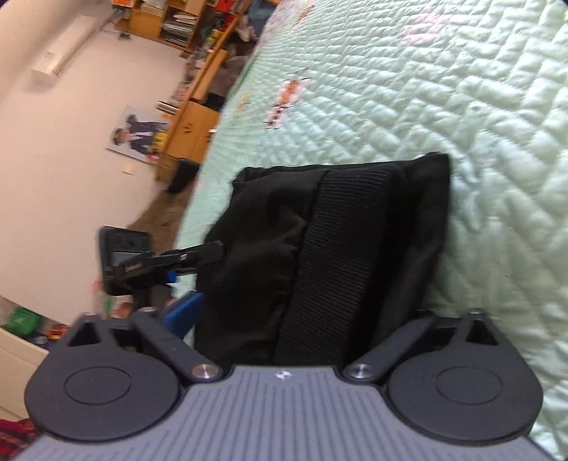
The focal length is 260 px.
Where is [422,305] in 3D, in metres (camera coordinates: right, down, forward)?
(0.065, 0.035, 0.110)

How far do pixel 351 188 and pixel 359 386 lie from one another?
10.2 cm

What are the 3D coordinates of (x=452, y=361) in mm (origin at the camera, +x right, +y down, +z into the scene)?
(43, 34, 52)

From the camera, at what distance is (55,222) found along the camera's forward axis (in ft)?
4.71

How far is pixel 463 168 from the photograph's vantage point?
0.11 metres

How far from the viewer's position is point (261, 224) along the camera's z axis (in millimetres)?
195

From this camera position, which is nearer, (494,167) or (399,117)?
(494,167)

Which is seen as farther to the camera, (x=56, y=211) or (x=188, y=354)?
(x=56, y=211)

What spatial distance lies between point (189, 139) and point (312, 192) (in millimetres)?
1610

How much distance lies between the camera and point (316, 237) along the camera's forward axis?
139 mm

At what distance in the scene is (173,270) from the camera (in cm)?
23.9

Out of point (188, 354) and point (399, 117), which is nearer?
point (188, 354)

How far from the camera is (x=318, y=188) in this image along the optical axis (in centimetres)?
14.9

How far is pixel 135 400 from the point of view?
4.1cm

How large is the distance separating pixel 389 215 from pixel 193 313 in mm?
105

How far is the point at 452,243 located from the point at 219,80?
2433mm

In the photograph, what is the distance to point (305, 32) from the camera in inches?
18.01
